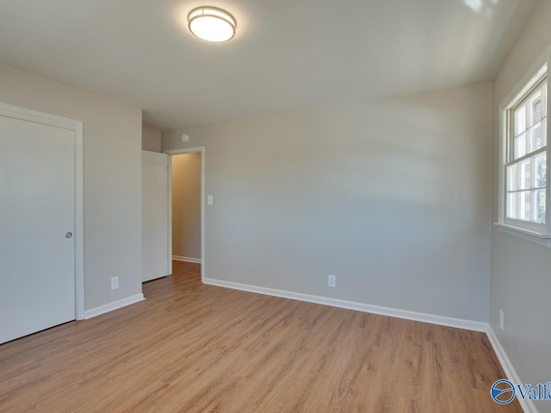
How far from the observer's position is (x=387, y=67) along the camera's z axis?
2.41 metres

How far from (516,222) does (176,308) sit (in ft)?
10.8

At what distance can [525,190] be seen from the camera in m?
1.99

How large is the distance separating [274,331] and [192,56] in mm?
2496

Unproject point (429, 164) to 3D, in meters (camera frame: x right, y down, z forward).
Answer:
(1.55, -0.42, 2.89)

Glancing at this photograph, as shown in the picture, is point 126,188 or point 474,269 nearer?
point 474,269

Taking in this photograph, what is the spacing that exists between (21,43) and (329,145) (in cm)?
284

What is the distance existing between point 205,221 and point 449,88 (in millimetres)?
3399

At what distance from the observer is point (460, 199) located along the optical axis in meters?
2.78

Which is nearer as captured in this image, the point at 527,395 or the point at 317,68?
the point at 527,395

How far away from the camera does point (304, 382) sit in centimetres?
196

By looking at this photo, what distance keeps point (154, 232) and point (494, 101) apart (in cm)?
446

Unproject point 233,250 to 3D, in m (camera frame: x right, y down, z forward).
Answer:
(-0.59, 0.62, 4.06)

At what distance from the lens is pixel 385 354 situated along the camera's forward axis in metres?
2.32

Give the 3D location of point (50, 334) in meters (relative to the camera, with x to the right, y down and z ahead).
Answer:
(-2.05, 1.17, 2.62)

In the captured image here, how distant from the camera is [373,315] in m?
3.11

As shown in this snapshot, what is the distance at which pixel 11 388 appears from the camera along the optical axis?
187cm

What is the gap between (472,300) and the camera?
276cm

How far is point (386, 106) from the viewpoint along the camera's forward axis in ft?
10.1

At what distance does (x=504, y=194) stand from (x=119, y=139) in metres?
3.84

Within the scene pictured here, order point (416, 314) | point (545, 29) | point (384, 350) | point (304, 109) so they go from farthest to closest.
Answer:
point (304, 109), point (416, 314), point (384, 350), point (545, 29)

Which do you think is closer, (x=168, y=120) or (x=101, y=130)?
(x=101, y=130)

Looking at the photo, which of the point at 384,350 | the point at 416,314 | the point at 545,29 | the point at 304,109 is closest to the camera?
the point at 545,29
